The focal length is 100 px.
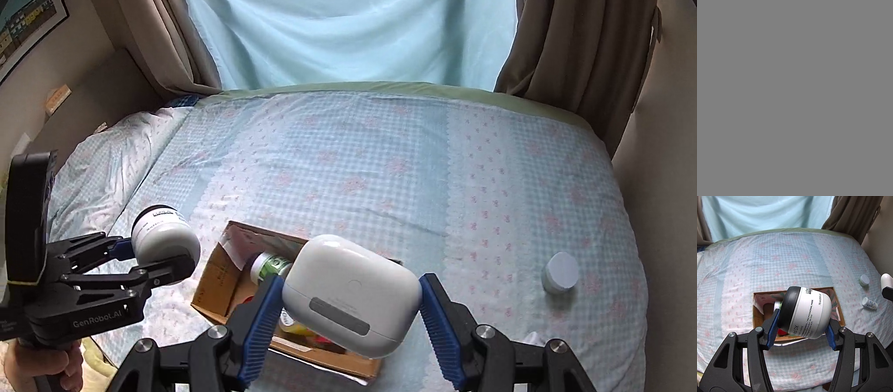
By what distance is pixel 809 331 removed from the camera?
8.7 cm

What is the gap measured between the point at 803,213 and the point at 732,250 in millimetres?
738

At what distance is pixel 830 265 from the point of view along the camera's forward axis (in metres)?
0.52

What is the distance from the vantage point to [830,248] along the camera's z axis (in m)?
0.59

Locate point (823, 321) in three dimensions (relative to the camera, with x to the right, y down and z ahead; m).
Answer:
(0.026, 0.026, 0.083)

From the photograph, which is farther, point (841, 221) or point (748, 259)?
point (841, 221)

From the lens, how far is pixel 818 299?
0.09 meters

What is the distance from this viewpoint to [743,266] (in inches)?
18.80

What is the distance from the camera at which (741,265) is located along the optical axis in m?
0.48

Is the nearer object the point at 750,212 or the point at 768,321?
the point at 768,321

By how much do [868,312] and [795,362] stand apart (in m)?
0.47

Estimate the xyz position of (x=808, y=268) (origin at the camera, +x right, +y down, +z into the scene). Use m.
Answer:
(0.071, -0.136, 0.500)

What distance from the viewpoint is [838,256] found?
564 millimetres

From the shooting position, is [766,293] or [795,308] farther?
[766,293]

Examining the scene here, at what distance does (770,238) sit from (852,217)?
0.78 m

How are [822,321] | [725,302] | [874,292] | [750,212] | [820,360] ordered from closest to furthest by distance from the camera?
1. [822,321]
2. [820,360]
3. [725,302]
4. [874,292]
5. [750,212]

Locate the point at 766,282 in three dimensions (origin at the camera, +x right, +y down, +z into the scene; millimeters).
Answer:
(-138, -53, 451)

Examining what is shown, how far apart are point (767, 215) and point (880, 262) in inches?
47.63

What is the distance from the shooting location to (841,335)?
71mm

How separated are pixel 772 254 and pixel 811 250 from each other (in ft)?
0.82

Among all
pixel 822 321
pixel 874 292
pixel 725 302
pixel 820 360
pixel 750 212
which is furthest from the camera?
pixel 750 212

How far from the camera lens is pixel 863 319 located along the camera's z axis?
1.340 ft

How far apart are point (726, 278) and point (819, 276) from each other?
530 millimetres
